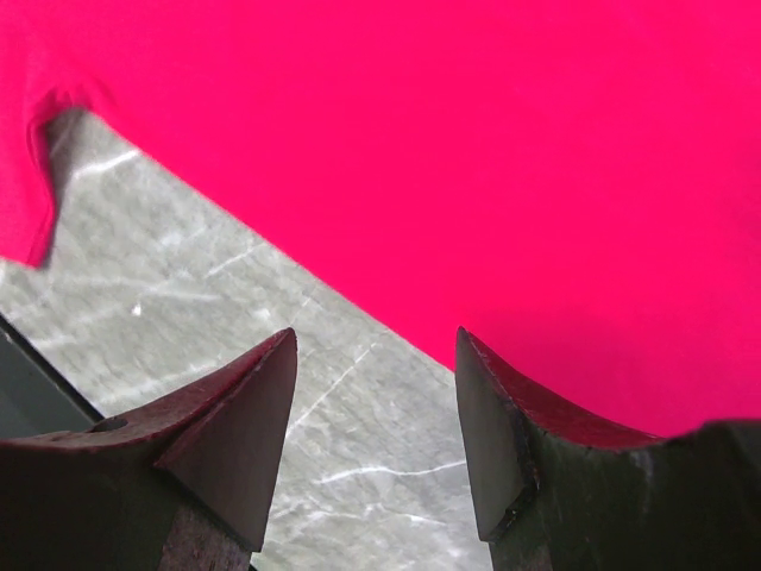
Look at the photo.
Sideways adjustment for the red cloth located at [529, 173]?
Something like 7.2 centimeters right.

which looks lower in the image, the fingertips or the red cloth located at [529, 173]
The fingertips are lower in the image.

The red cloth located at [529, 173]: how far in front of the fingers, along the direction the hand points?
Something like 10.4 centimeters.

